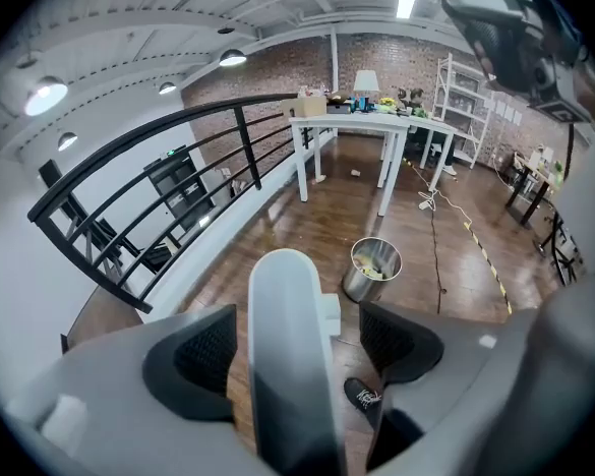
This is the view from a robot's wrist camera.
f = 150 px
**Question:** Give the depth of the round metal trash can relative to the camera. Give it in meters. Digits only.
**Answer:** 0.88

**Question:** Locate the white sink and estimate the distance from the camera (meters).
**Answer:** not visible

